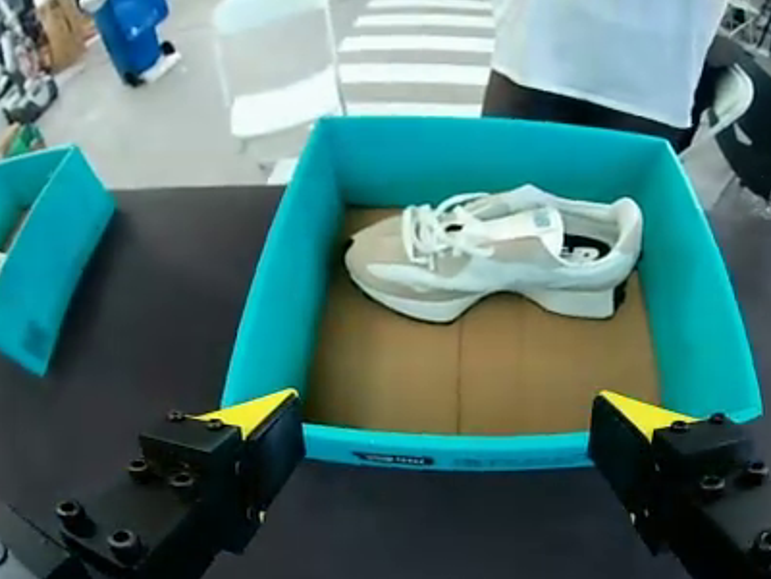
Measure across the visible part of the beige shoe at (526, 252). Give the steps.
Actual size ≈ 27.4 cm
Endpoints: (345, 257), (640, 249)
Size in pixels = √((640 − 345)² + (257 − 249)²) = 295 px
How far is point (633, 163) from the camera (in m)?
0.41
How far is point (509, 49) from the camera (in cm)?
56.1
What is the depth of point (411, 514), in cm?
29.7
